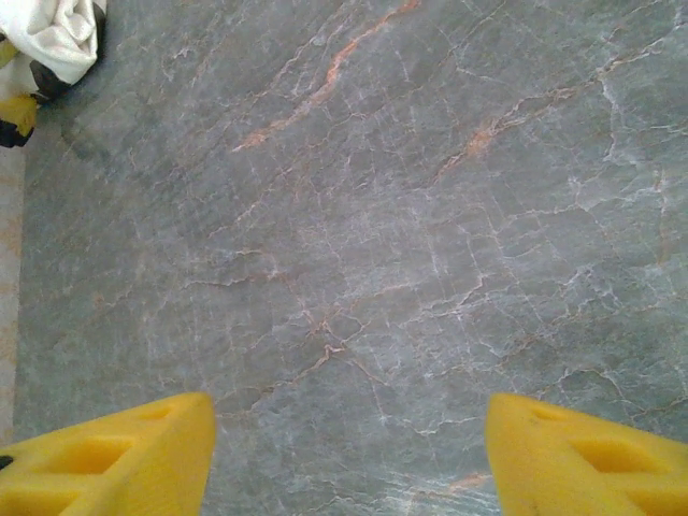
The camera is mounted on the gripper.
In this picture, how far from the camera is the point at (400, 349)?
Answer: 9.5 in
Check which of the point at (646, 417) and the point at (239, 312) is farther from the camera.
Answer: The point at (239, 312)
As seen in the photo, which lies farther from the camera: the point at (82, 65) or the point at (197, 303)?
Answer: The point at (82, 65)
